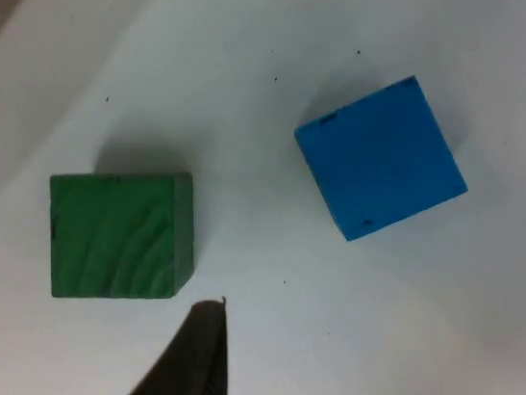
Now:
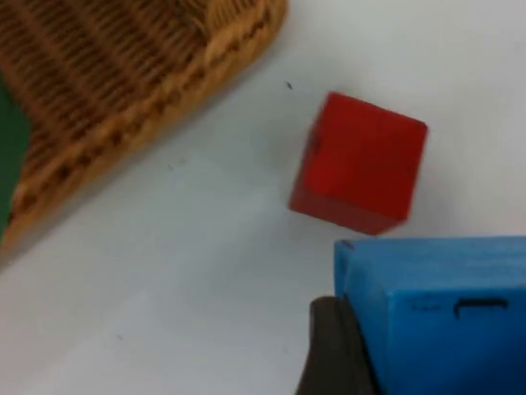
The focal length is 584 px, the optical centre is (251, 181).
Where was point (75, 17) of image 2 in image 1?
out of view
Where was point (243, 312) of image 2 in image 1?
[228, 52]
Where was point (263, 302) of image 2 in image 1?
[246, 38]
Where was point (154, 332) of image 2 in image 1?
[141, 90]
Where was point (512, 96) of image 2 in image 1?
out of view
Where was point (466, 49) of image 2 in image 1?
out of view
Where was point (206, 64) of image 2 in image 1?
out of view
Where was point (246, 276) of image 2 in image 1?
[224, 14]
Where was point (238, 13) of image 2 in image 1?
out of view
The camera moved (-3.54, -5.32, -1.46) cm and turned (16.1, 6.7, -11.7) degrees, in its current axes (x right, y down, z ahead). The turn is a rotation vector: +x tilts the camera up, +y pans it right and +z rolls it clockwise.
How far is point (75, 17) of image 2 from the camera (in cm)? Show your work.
Match in image 1: out of view, so can't triangulate
Depth ≈ 31.6 cm
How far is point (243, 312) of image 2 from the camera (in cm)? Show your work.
Match in image 1: (228, 52)
Lens distortion: small
Corrected for the turn = (228, 52) rotated by (-16.1, -6.7, 11.7) degrees = (170, 208)
Disparity in y = 208 - 312 = -104 px
Pixels from centre = 208 - 181 = 27 px
Depth = (focal length · move down - pixels from centre · move ahead) / disparity = (584 · (-5.32) - 27 · (-1.46)) / (-104) = (-3106.88 - (-39.42)) / (-104) = -3067.46 / (-104) = 29.5 cm
